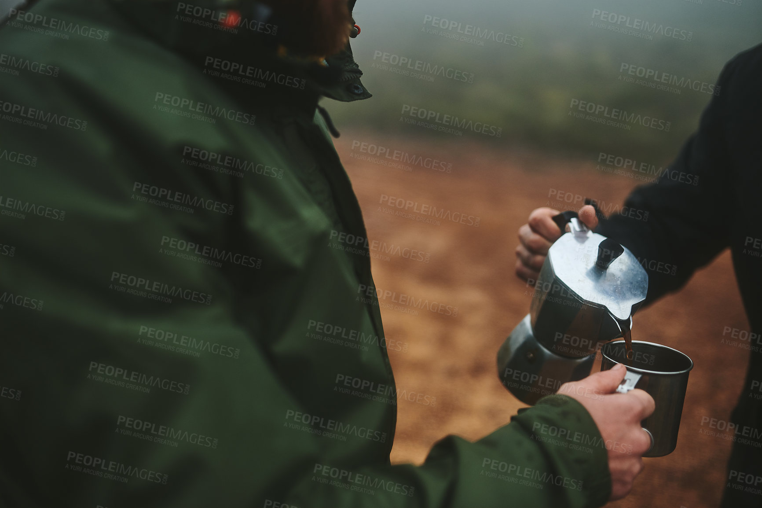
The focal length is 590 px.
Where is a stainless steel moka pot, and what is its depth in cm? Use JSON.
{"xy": [572, 312], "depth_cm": 54.8}
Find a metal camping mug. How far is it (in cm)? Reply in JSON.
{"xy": [655, 383], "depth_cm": 49.3}
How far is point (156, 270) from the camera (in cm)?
36.0
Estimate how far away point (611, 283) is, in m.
0.538
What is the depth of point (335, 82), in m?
0.452
